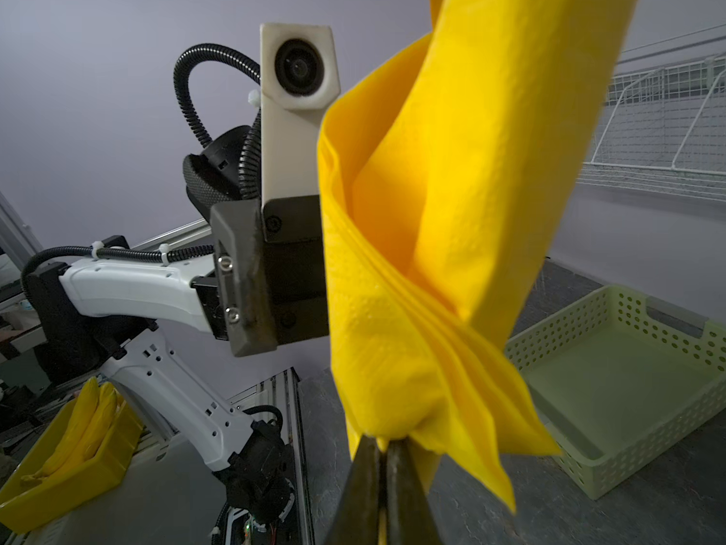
Prompt: From the camera's viewpoint, is pixel <461, 189> closer in than pixel <124, 498>? (Y/N)
Response: Y

Prompt: From the camera's viewpoint, is pixel <98, 423> closer in than pixel <95, 310>? (Y/N)
Response: N

Prompt: From the camera's viewpoint, is pixel <464, 130> closer in than pixel <72, 191>? (Y/N)
Response: Y

Prompt: How far from pixel <95, 310> is pixel <461, 189> (inches)?
Response: approximately 16.4 inches

Prompt: Please tell me the depth of pixel <157, 230> as seen from the camera. Measure in inches.
Response: approximately 25.9 inches

Prompt: Next, the distance between pixel <124, 498> and pixel <464, 130>. Measure in inches.
Response: approximately 34.8 inches

